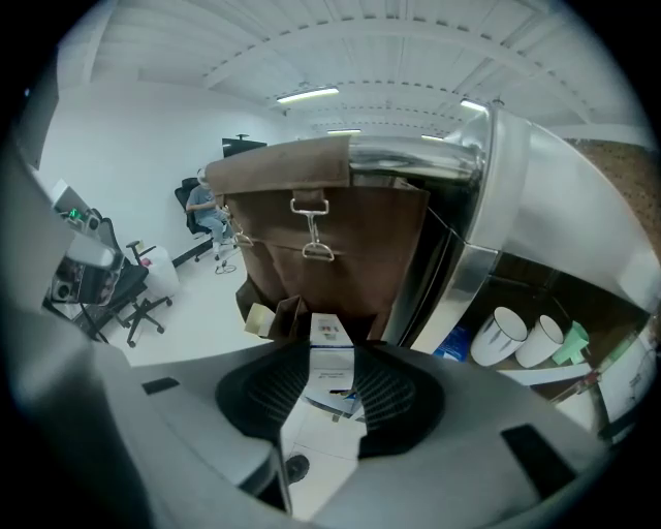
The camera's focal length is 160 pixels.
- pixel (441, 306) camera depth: 10 centimetres
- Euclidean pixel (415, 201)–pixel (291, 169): 10 centimetres
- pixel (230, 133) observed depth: 217 centimetres
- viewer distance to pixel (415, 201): 11 centimetres
